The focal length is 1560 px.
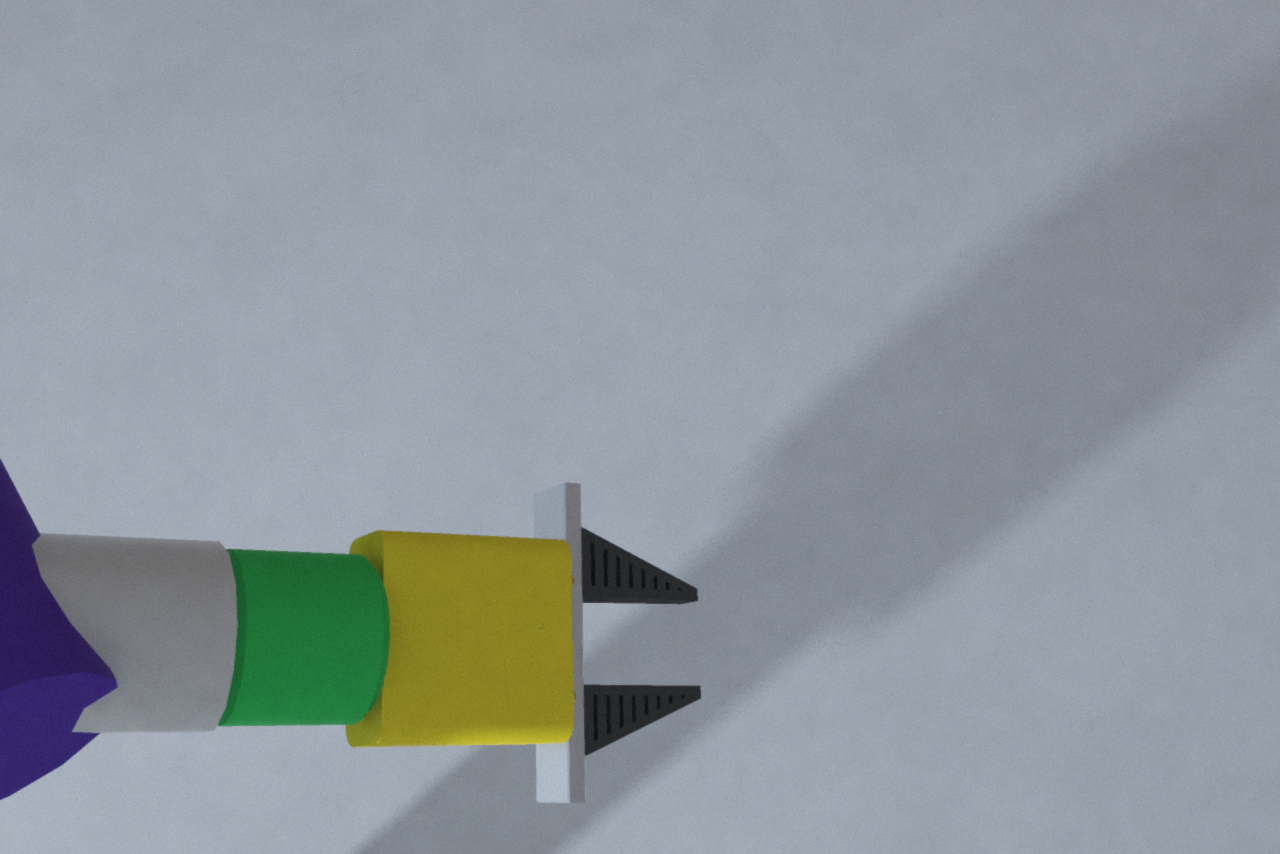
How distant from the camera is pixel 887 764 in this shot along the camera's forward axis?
2.392 ft

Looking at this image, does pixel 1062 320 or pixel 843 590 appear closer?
pixel 843 590

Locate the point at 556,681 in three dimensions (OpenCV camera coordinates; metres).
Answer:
(-0.024, 0.074, 0.454)

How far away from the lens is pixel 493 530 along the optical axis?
77.4 cm

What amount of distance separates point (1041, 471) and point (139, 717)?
0.518 meters

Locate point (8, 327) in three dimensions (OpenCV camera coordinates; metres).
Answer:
(-0.330, -0.052, 0.815)

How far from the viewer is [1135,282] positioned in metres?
0.838

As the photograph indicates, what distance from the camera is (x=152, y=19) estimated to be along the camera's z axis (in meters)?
0.899

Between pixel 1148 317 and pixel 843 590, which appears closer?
pixel 843 590

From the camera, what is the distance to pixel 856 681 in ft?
2.445

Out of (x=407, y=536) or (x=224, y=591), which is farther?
(x=407, y=536)

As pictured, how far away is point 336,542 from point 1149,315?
0.441 meters

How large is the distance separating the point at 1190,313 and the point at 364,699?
1.855 ft

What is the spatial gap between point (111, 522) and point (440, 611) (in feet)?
1.280

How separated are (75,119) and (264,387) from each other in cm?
20.5

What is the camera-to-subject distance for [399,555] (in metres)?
0.438

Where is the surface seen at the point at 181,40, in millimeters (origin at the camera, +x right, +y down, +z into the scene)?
(-263, -222, 893)

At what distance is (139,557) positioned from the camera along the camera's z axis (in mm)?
401

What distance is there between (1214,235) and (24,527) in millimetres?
668

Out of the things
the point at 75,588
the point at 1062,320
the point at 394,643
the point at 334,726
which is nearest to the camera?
the point at 75,588

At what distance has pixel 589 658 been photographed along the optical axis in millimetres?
748

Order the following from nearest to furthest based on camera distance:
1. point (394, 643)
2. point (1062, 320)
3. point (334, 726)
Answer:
1. point (394, 643)
2. point (334, 726)
3. point (1062, 320)

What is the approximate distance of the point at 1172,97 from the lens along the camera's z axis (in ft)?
2.916
